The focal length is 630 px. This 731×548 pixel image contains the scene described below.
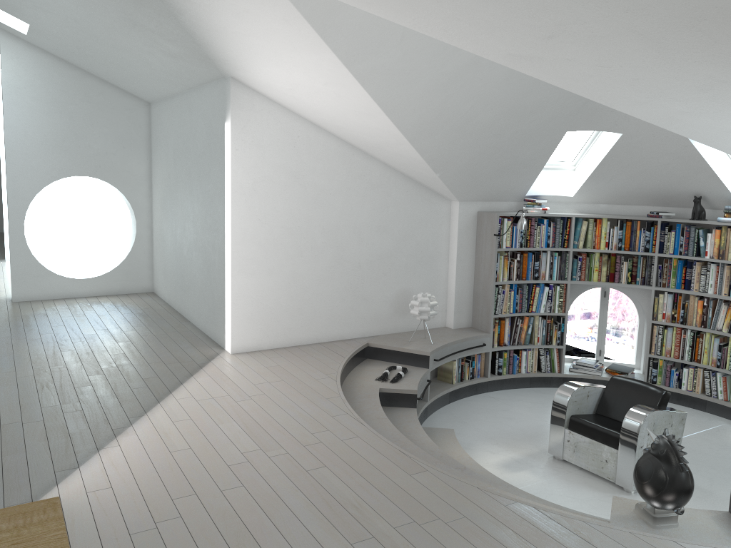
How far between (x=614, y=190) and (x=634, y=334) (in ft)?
58.3

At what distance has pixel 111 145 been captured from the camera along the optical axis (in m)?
8.43

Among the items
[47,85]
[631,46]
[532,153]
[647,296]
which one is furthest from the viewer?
[47,85]

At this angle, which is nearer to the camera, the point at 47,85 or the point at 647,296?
the point at 647,296

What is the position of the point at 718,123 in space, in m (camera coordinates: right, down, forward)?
(1.77, -0.66, 3.17)

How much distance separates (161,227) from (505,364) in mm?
4722

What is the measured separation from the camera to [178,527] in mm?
3167

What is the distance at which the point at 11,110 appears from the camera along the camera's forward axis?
7.80m

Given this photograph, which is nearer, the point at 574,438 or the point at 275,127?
the point at 574,438

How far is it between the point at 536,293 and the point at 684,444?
2.17 meters

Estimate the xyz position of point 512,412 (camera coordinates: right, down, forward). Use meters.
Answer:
(1.55, 1.66, 6.67)

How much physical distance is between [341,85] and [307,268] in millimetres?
2166

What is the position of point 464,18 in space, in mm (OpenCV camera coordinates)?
(490, -1171, 3136)

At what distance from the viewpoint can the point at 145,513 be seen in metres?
3.29

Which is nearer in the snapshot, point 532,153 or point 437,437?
point 437,437

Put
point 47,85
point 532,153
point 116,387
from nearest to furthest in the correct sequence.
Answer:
1. point 116,387
2. point 532,153
3. point 47,85

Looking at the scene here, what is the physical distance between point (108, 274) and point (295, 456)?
18.5 ft

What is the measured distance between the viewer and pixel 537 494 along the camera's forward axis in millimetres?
4974

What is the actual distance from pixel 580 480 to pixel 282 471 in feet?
9.02

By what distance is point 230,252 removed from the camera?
599 cm

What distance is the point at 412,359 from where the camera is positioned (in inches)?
254

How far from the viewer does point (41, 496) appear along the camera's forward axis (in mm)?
3428

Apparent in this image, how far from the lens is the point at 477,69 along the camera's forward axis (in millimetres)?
4853
